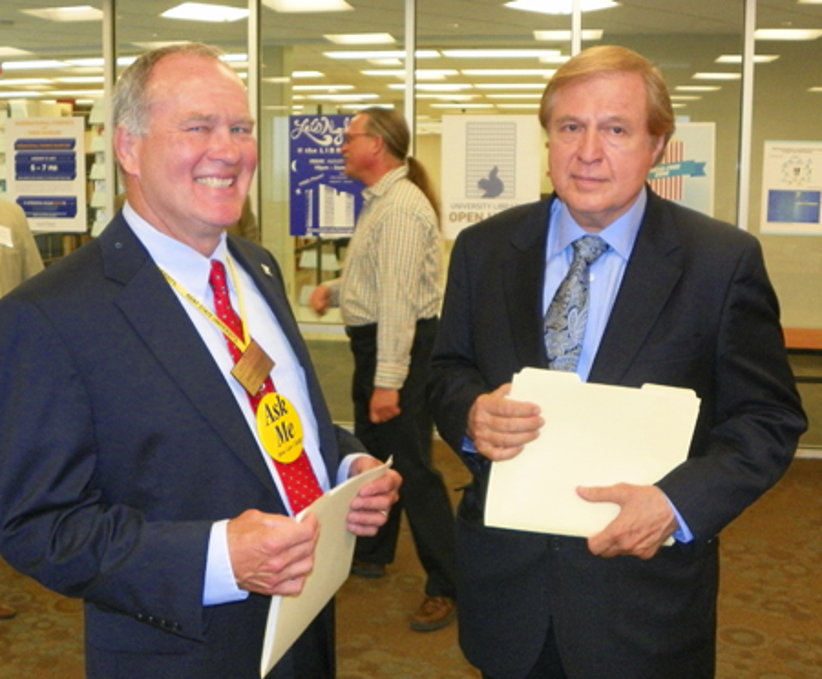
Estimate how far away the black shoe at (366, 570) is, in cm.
435.2
